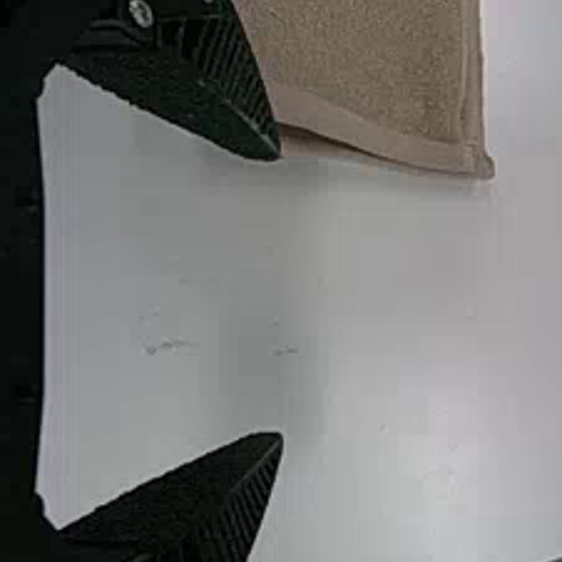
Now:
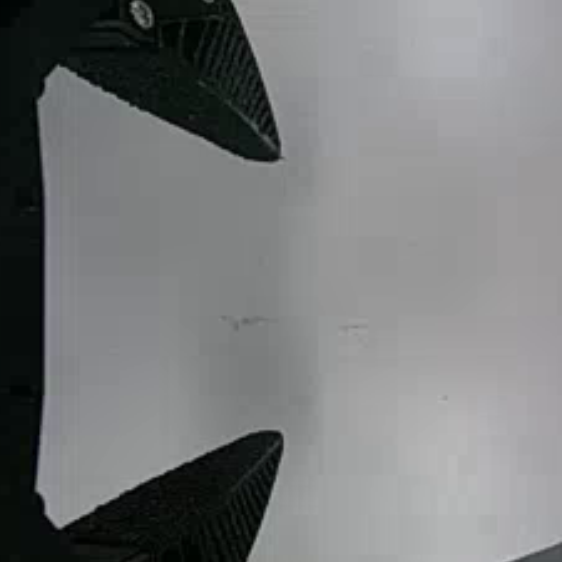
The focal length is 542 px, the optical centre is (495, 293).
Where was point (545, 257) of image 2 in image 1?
[504, 277]
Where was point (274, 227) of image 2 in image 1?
[201, 243]
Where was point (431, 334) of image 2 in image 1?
[372, 357]
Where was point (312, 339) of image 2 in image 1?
[237, 361]
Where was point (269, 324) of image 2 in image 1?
[190, 345]
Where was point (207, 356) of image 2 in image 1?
[116, 379]
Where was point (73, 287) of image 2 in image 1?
out of view
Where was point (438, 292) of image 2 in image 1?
[383, 313]
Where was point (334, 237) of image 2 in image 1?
[268, 254]
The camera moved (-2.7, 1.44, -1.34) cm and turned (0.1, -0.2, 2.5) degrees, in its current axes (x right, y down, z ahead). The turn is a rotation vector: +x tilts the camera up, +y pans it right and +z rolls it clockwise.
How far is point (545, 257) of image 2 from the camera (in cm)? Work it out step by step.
Match in image 1: (504, 277)
Lens distortion: small
With the camera's turn undone = (504, 277) rotated by (-0.1, 0.2, -2.5) degrees = (505, 278)
Shift in x = 505 - 545 = -40 px
Pixels from centre = 505 - 495 = 10 px
Depth = (focal length · move right - pixels from centre · move ahead) / shift = (542 · (-2.7) - 10 · (-1.34)) / (-40) = (-1463.4 - (-13.4)) / (-40) = -1450 / (-40) = 36.2 cm
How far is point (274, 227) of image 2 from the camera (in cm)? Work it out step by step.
Match in image 1: (201, 243)
Lens distortion: small
With the camera's turn undone = (201, 243) rotated by (-0.1, 0.2, -2.5) degrees = (202, 257)
Shift in x = 202 - 274 = -72 px
Pixels from centre = 202 - 495 = -293 px
Depth = (focal length · move right - pixels from centre · move ahead) / shift = (542 · (-2.7) - (-293) · (-1.34)) / (-72) = (-1463.4 - 392.62) / (-72) = -1856.02 / (-72) = 25.8 cm
